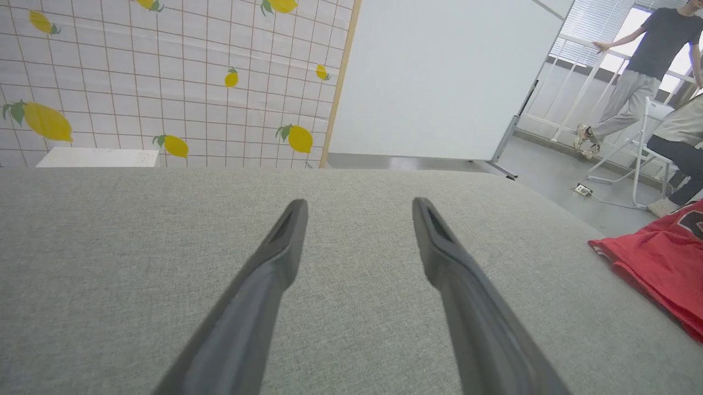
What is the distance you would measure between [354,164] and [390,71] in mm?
412

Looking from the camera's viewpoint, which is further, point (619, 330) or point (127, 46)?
point (127, 46)

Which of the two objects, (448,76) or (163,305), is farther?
(448,76)

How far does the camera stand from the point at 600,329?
221 millimetres

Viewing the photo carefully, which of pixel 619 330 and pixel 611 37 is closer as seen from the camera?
pixel 619 330

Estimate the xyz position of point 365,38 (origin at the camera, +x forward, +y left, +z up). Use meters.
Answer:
(0.940, -0.053, 0.531)

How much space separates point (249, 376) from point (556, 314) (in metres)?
0.267

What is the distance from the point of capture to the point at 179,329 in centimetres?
13.8

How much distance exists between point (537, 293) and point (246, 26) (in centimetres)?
75.5

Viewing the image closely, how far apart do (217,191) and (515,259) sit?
31.2 cm

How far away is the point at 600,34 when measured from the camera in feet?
8.095

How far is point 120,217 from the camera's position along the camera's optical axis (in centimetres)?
19.6

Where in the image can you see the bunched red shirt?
(653, 263)

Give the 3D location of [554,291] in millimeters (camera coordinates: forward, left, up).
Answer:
(249, -195, -99)

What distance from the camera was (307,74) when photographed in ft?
2.474

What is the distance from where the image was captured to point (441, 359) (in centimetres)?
16.2

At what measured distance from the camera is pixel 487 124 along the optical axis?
4.763ft

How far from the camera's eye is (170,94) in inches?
25.46
